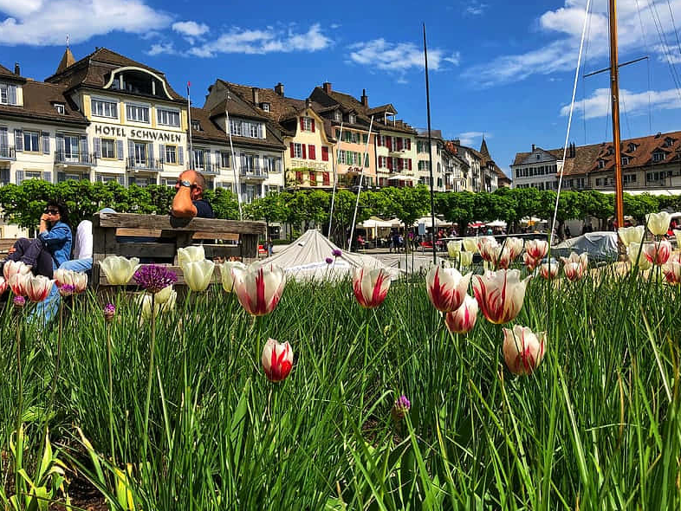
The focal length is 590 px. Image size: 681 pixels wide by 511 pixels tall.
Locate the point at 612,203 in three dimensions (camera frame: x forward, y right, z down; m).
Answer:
(56.91, 25.93, -5.02)

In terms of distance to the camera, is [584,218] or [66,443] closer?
[66,443]

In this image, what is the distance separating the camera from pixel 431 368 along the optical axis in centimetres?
165

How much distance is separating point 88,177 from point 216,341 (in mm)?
44313

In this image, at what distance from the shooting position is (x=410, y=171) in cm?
6743

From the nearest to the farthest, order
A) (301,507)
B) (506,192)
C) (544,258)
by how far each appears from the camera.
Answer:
(301,507) → (544,258) → (506,192)

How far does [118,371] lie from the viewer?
1.92 metres

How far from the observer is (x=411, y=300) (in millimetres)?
2464

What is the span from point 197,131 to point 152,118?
13.0ft

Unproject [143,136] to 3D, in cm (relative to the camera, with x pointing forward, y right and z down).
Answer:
(4514, -1508, -912)

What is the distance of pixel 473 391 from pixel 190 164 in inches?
1907

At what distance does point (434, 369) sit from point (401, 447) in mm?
339

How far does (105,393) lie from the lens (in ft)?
5.58

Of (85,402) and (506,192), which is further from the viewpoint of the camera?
(506,192)

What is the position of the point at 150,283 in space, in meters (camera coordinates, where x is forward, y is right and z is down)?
(1.88, -0.60, 0.09)

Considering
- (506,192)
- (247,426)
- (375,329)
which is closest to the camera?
(247,426)

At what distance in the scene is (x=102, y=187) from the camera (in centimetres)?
3650

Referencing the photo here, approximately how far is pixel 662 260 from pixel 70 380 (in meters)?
2.25

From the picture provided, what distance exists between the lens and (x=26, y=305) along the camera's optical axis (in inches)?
104

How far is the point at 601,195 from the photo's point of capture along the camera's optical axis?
5673cm

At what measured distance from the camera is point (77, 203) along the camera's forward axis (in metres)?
36.0

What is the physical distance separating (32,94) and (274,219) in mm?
19012
